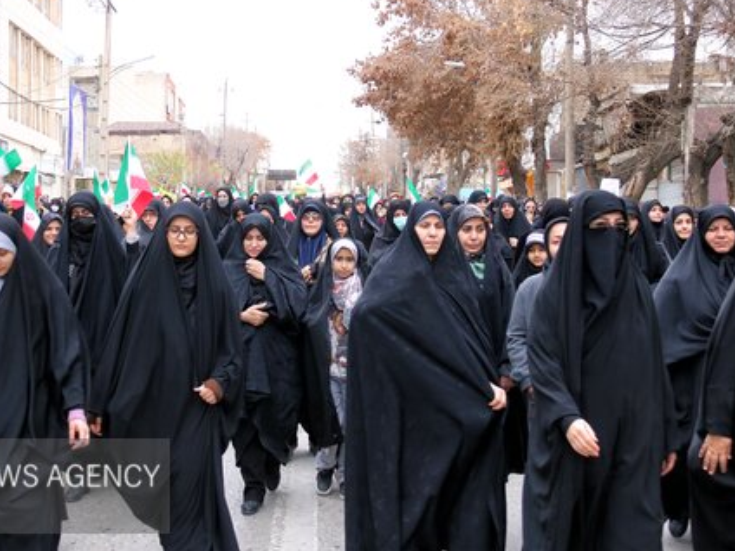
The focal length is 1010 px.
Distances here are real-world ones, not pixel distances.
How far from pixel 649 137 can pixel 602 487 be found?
1807 centimetres

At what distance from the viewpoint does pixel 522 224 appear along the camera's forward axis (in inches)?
508

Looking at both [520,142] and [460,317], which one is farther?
[520,142]

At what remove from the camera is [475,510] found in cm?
440

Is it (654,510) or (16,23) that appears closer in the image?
(654,510)

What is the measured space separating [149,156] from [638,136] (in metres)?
39.7

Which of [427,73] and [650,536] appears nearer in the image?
[650,536]

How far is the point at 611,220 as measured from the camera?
359 cm

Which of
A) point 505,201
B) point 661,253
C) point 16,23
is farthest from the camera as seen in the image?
point 16,23

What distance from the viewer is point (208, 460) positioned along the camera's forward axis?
4201 millimetres

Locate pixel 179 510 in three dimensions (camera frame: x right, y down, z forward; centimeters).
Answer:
(-77, 96, 410)

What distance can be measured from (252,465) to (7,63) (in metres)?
36.1

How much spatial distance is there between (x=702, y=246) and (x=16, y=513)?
3558mm

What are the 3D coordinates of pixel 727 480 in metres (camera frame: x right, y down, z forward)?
(1.36, 0.78, 3.88)

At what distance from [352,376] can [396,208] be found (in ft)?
15.0

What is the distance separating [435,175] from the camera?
59681mm

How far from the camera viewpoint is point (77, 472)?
235 inches

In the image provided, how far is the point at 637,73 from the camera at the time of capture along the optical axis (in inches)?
833

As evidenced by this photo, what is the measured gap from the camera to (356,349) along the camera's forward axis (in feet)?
15.0

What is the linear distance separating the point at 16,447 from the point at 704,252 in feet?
11.5

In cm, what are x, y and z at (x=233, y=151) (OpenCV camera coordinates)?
(-980, -904, 7346)

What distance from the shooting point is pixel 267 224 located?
19.3ft

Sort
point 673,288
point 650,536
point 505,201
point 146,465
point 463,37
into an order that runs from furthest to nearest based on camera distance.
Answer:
point 463,37
point 505,201
point 673,288
point 146,465
point 650,536
